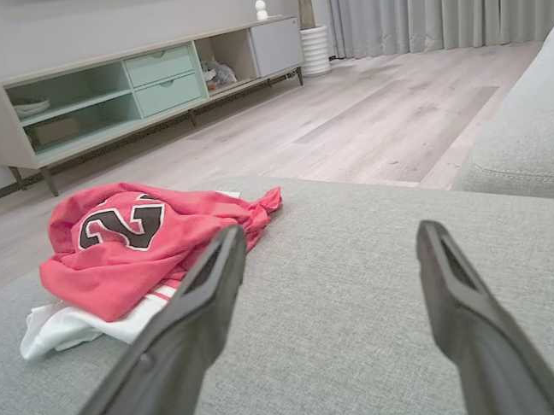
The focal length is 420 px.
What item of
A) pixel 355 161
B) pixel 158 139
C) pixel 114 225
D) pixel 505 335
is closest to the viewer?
pixel 505 335

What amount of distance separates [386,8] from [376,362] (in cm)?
386.7

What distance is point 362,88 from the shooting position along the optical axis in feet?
8.715

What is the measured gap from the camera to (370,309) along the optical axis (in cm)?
27.3

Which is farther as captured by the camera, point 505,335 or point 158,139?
point 158,139

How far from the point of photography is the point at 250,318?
11.78 inches

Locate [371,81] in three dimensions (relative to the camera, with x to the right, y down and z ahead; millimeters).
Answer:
(640, -853, 2800)

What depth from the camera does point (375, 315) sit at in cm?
26.6

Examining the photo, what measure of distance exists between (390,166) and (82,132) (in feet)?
5.024

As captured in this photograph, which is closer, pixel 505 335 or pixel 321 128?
pixel 505 335

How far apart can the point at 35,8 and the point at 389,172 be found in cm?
180.2

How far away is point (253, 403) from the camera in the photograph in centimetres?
23.6

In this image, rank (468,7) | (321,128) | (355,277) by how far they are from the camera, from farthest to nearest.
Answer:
(468,7) → (321,128) → (355,277)

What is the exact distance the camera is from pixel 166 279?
33.6 cm

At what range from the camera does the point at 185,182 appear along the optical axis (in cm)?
178.3

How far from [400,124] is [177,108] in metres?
1.197

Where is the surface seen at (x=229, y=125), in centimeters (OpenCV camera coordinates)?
(-27.1, -47.9, 250.5)

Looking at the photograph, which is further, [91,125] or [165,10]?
[165,10]

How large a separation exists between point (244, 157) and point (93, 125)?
2.805 feet

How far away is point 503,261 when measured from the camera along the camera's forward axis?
28.2cm

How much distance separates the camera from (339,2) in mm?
3759

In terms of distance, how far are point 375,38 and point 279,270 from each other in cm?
381.2

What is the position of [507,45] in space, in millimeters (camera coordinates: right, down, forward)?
(1726, -1219, 2974)
